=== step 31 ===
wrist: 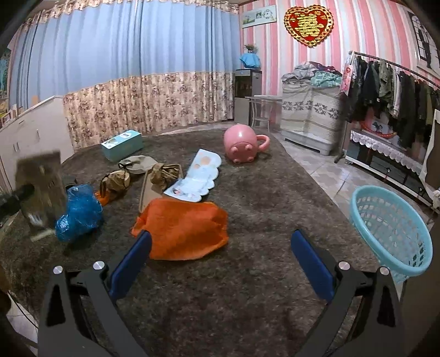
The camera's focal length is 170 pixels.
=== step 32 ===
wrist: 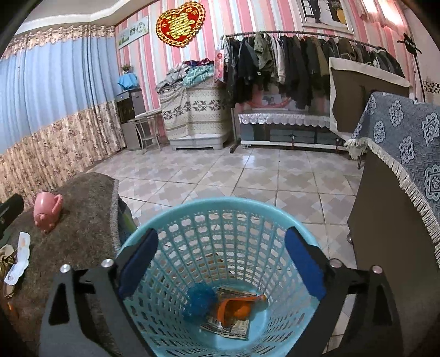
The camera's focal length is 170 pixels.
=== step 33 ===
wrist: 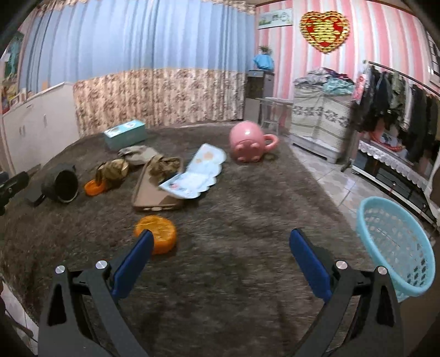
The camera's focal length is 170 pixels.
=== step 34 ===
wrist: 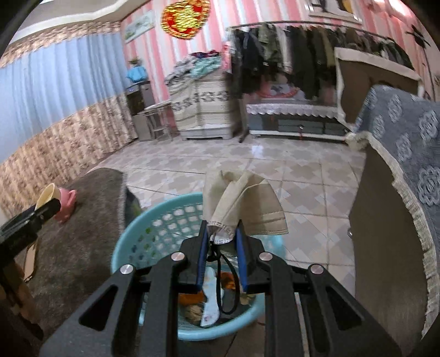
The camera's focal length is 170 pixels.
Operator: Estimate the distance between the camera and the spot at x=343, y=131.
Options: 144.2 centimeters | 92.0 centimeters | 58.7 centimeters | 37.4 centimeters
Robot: 144.2 centimeters
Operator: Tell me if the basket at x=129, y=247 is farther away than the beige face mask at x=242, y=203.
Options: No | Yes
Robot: Yes
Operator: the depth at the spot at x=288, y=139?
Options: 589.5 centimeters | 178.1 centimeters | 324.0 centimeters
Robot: 178.1 centimeters
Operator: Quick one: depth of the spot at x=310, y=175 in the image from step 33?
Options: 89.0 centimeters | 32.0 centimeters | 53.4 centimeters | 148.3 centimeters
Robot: 32.0 centimeters
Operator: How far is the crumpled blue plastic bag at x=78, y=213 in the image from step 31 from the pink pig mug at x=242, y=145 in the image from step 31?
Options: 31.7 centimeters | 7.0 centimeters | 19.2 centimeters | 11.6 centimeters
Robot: 31.7 centimeters
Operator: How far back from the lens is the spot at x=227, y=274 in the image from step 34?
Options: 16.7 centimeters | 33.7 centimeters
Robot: 33.7 centimeters
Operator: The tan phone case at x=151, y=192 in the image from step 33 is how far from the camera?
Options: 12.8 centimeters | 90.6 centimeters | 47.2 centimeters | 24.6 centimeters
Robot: 24.6 centimeters
